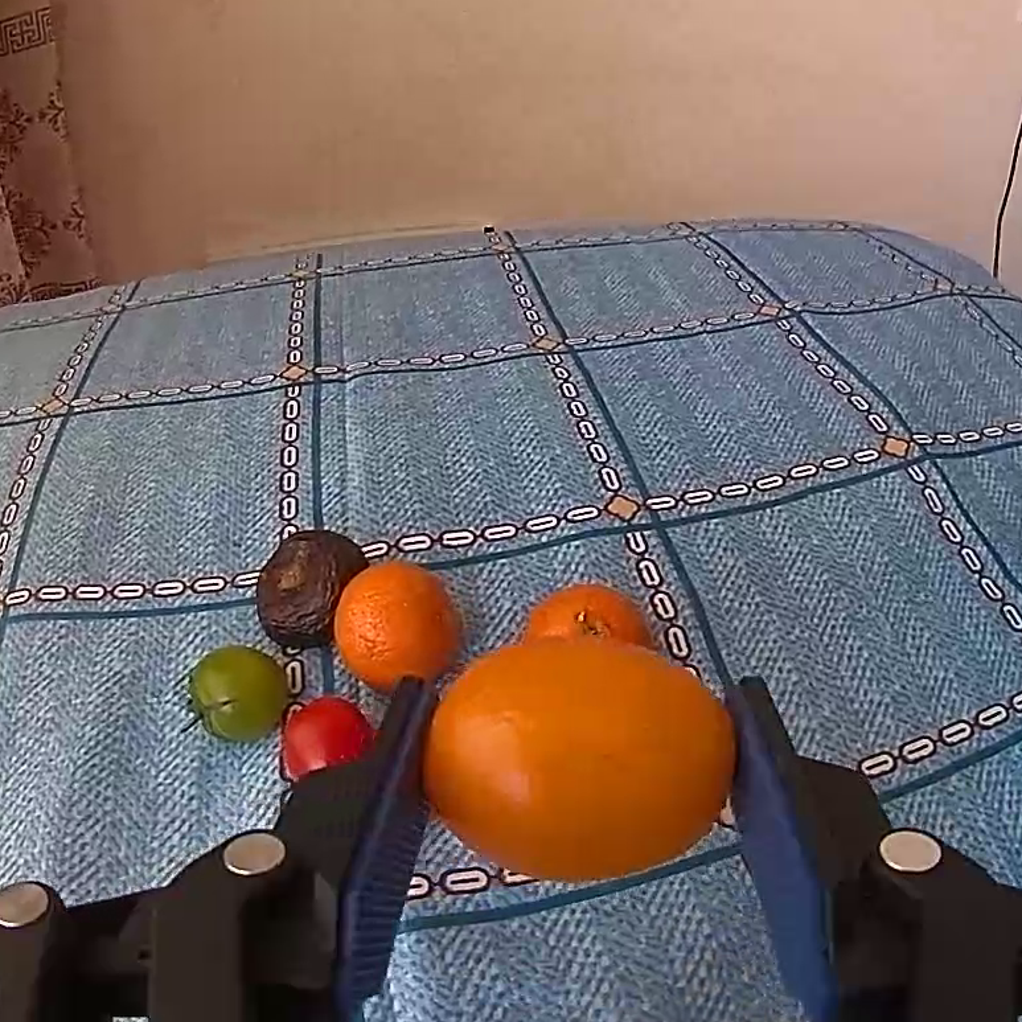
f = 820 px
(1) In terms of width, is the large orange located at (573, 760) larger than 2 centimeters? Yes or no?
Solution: yes
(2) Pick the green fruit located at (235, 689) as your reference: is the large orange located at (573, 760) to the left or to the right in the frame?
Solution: right
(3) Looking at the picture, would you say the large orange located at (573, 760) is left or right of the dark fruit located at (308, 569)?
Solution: right
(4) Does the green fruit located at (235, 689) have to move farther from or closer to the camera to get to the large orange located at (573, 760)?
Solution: closer
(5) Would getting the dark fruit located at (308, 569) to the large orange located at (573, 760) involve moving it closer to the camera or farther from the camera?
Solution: closer
